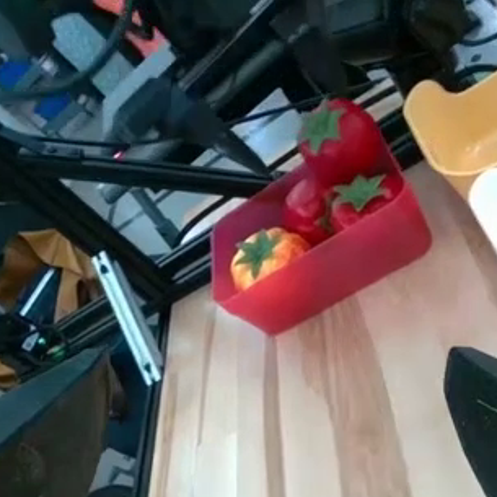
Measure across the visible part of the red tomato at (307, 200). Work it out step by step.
Physical span ~ 5.5 cm
Endpoints: (306, 240), (309, 178)
Span in pixels = sqrt((309 - 306)**2 + (240 - 178)**2) = 62 px
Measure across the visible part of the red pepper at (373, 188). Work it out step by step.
Physical span ~ 6.0 cm
Endpoints: (331, 214), (396, 174)
Span in pixels = sqrt((396 - 331)**2 + (214 - 174)**2) = 76 px
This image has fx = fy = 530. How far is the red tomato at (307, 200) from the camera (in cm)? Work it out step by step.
Distance = focal length * physical span / span in pixels = 530 * 5.5 / 62 = 47.0 cm
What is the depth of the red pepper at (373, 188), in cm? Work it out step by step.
Distance = focal length * physical span / span in pixels = 530 * 6.0 / 76 = 41.8 cm
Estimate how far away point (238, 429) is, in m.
0.445
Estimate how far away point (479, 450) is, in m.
0.094
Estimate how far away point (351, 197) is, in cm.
42.2
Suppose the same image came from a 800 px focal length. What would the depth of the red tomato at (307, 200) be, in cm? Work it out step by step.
Distance = focal length * physical span / span in pixels = 800 * 5.5 / 62 = 71.0 cm
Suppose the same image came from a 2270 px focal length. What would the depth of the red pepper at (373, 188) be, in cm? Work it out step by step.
Distance = focal length * physical span / span in pixels = 2270 * 6.0 / 76 = 179.2 cm
